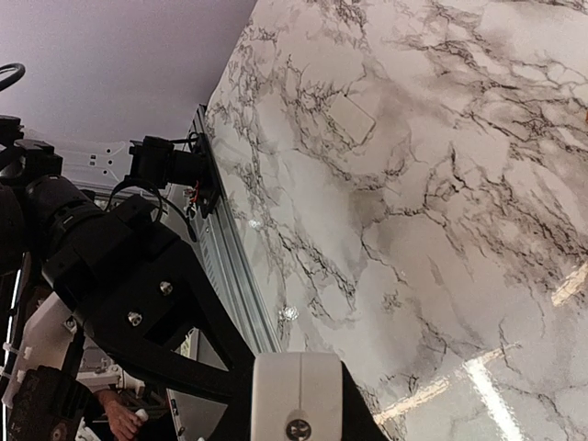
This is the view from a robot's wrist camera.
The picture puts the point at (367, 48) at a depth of 25.6 cm.
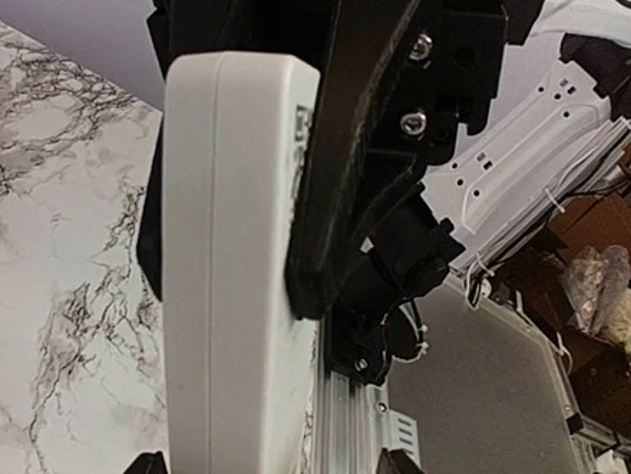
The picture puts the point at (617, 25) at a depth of 27.8 cm.
